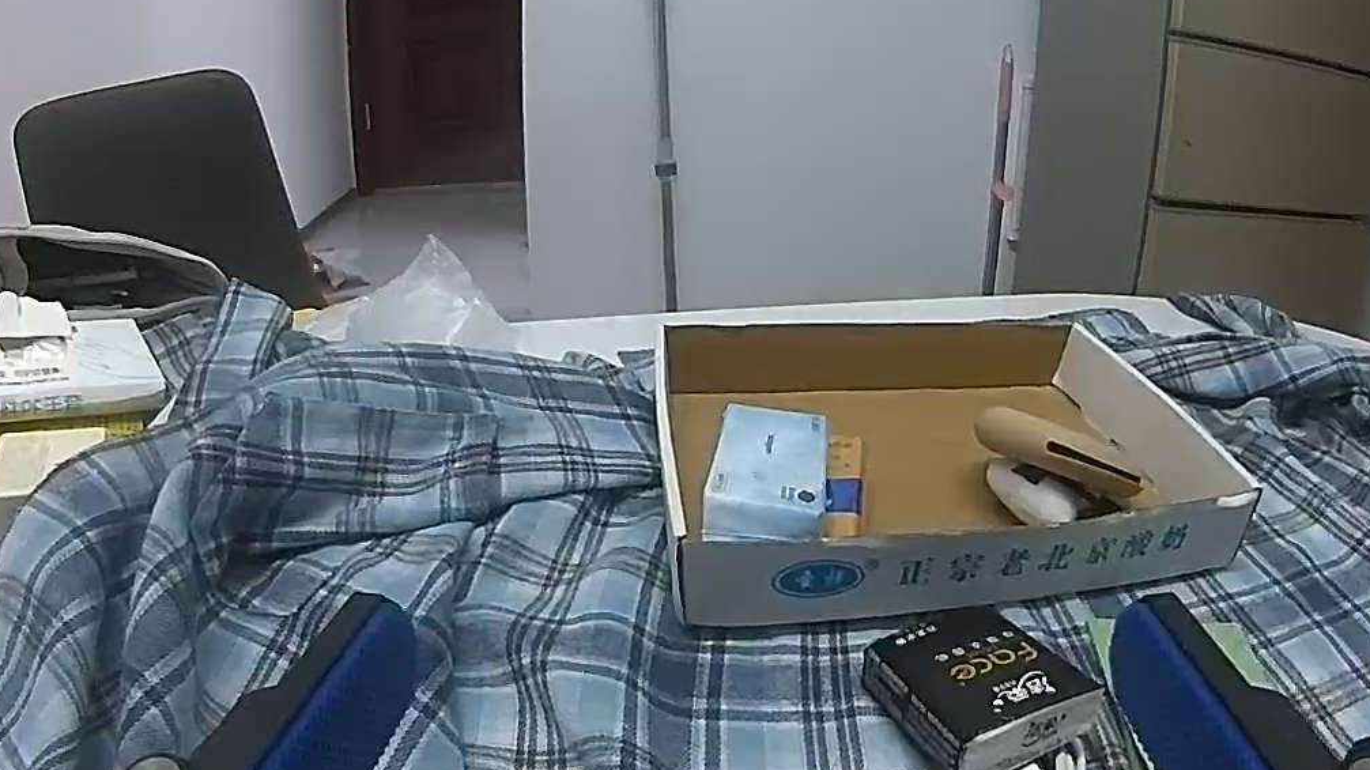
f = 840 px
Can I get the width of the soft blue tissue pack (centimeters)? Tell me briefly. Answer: 4.1cm wide.
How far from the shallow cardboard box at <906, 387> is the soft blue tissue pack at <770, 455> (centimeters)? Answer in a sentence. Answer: The distance is about 17.4cm.
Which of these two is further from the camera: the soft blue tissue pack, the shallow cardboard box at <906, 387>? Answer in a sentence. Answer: The farther one is the shallow cardboard box.
